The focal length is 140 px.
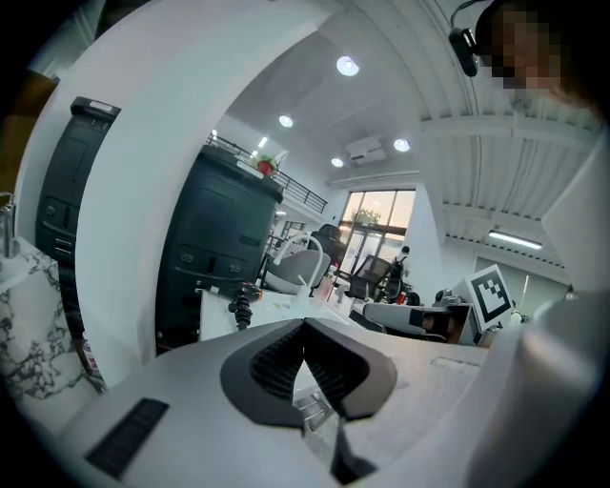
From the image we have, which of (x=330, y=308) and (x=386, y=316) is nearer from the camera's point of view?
(x=386, y=316)

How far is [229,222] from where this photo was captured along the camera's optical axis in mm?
621

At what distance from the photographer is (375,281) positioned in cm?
181.2

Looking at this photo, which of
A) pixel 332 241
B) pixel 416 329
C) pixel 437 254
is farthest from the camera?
pixel 437 254

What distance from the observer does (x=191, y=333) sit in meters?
0.568

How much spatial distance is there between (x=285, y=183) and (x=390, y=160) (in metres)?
4.638

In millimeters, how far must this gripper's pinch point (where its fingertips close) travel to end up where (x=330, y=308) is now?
780

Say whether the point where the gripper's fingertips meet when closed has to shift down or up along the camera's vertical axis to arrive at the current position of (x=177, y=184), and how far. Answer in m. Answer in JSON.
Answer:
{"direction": "up", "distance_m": 0.261}

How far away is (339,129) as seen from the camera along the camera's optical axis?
4407 millimetres

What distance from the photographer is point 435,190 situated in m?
1.890

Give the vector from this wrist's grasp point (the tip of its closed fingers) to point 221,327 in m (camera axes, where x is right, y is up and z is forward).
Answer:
(-0.254, -0.192, 0.244)

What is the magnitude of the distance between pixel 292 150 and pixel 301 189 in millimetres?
1879

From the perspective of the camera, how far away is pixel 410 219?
4509 millimetres

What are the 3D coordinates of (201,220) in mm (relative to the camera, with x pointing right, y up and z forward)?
(-450, 102, 543)

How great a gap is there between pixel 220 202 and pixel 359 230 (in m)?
6.650

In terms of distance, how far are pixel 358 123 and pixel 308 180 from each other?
11.188ft

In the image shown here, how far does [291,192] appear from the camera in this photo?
6.523 metres

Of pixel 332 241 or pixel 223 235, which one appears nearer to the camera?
pixel 223 235

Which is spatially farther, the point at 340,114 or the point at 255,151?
the point at 255,151

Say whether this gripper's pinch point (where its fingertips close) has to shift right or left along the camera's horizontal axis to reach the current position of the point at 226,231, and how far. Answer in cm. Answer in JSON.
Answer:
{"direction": "left", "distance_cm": 37.5}

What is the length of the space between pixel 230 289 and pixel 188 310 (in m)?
0.337

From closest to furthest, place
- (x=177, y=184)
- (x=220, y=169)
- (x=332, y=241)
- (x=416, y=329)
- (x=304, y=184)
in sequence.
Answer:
(x=416, y=329) < (x=177, y=184) < (x=220, y=169) < (x=332, y=241) < (x=304, y=184)

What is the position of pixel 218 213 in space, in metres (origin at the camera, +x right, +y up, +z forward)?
(-0.388, 0.140, 0.582)

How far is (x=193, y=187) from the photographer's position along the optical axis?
0.497m

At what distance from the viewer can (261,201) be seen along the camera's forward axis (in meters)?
0.705

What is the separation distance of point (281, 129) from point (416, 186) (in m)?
5.796

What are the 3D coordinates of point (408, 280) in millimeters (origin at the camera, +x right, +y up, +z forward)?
(3372, -1199, 4040)
